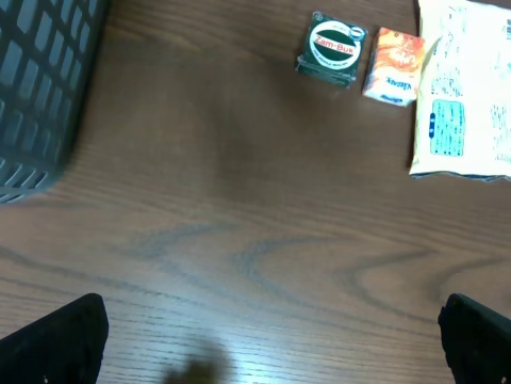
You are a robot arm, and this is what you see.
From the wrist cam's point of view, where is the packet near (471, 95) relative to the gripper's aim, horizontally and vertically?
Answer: Right: 212 millimetres, then up: 5 millimetres
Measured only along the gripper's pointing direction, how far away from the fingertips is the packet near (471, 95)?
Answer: Roughly 301 millimetres
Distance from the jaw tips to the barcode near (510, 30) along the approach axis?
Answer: Roughly 347 millimetres
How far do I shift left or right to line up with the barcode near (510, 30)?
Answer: Right: 264 millimetres
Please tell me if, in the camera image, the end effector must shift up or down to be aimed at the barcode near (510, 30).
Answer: Up
